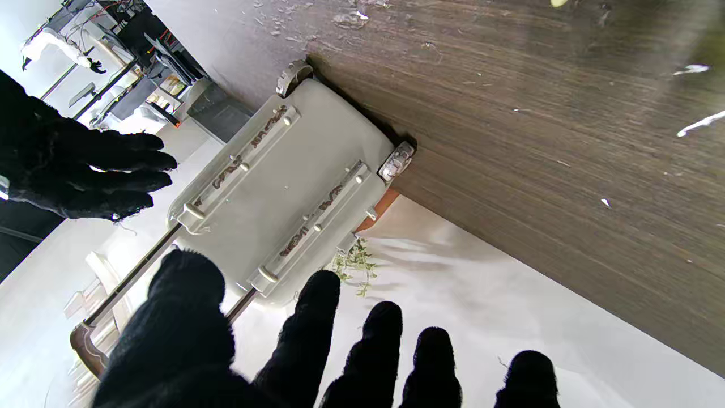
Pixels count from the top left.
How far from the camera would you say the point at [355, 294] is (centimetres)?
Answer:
49.0 centimetres, roughly.
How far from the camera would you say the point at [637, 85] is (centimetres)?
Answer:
15.8 centimetres, roughly.
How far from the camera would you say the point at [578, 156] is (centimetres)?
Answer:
21.8 centimetres, roughly.
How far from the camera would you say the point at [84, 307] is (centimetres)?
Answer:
78.3 centimetres, roughly.
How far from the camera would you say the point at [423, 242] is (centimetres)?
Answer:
48.3 centimetres, roughly.
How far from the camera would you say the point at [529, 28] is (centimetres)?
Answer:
17.5 centimetres, roughly.
